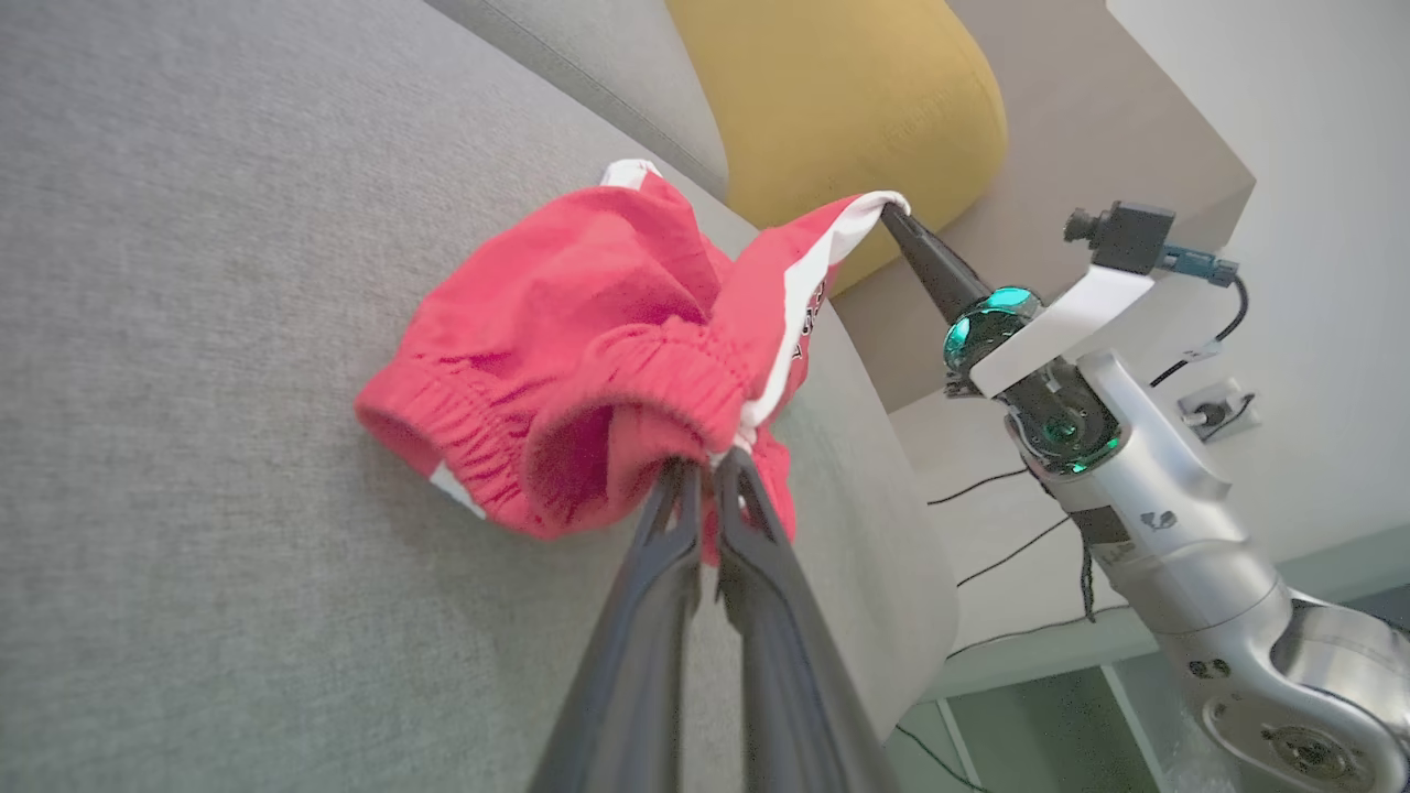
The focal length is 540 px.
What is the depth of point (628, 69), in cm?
61.8
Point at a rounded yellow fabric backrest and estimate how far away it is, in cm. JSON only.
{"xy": [849, 84], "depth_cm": 68.3}
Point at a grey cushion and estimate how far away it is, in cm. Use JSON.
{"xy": [281, 631], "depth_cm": 12.1}
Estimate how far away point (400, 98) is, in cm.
23.0
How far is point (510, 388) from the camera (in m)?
0.152
